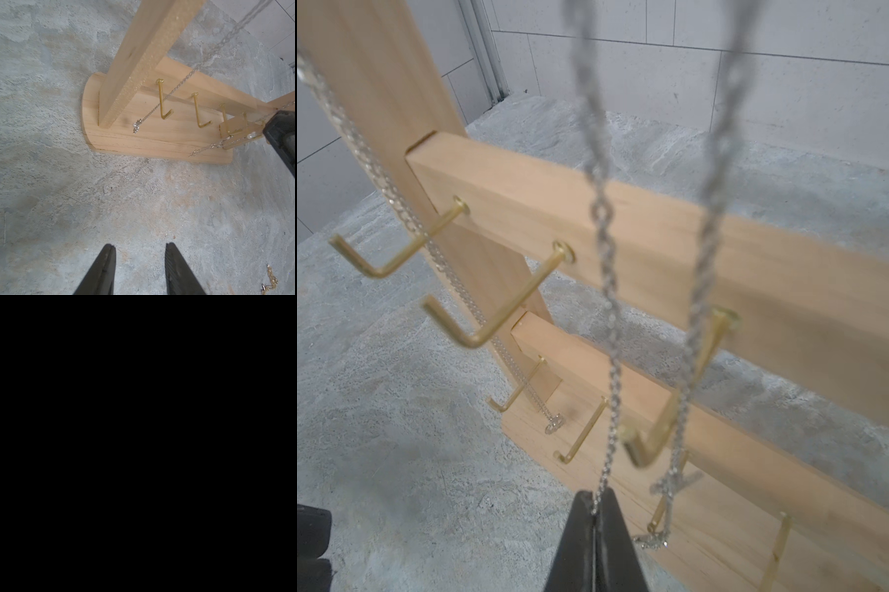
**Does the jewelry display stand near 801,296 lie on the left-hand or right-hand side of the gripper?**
right

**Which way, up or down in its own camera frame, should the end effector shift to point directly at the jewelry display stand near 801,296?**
up

